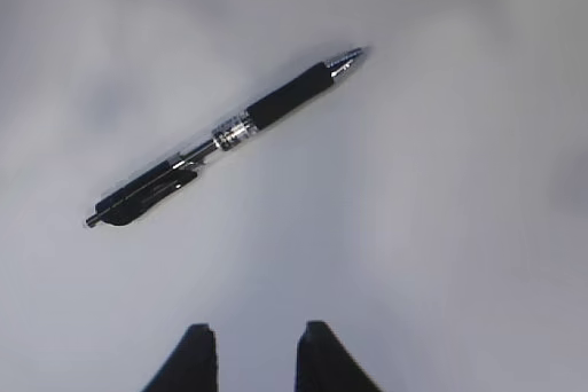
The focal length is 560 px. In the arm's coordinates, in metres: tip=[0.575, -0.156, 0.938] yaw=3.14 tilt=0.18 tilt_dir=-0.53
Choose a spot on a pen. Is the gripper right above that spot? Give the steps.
Pen: pixel (131, 202)
Going straight down, the gripper lands at: (295, 173)
Error right in the picture ~ -0.075 m
Error up in the picture ~ -0.012 m
Picture right, in the arm's axes = (cos(yaw), sin(yaw)) = (cos(3.14), sin(3.14)) = (-1.000, 0.002)
Picture up, in the arm's axes = (-sin(yaw), cos(yaw)) = (-0.002, -1.000)
Move = error right * picture right + error up * picture up = -0.075 * (-1.000, 0.002) + (-0.012) * (-0.002, -1.000) = (0.075, 0.012) m
New position = tip + move = (0.575, -0.156) + (0.075, 0.012) = (0.650, -0.144) m
Length of the move = sqrt(0.075**2 + 0.012**2) = 0.076 m
Lined up (within 0.02 m)? 0.076 >= 0.02, so no
